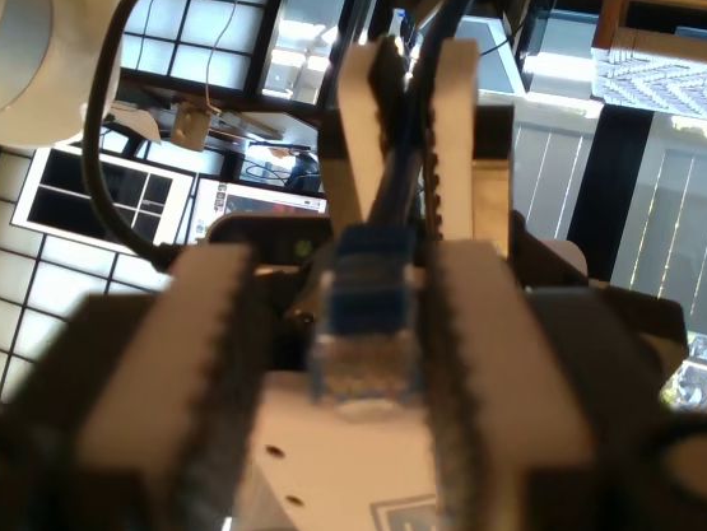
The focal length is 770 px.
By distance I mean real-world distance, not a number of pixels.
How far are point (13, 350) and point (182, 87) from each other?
4.688 ft

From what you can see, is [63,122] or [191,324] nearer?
[191,324]

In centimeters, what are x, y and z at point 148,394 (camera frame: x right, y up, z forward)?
(-1.9, -1.2, 7.4)

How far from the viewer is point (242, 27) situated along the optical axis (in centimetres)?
248.4

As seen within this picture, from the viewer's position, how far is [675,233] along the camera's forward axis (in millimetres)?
2661

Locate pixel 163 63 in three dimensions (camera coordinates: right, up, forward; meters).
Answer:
(-0.623, 0.665, 2.558)

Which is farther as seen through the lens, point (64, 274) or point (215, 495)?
point (64, 274)

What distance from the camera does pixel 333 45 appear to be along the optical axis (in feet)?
8.209

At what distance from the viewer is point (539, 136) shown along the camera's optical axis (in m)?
2.872

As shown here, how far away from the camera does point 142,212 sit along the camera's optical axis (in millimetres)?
2326

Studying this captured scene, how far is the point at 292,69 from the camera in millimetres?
2526

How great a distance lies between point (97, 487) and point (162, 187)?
7.645ft

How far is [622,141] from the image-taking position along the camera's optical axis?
6.377 feet

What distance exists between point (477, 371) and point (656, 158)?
112.63 inches

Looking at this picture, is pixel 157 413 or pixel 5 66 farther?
pixel 5 66

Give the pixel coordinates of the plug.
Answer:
(367,326)

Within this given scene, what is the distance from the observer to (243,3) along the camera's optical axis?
250.1 centimetres

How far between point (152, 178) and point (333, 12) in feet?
2.616
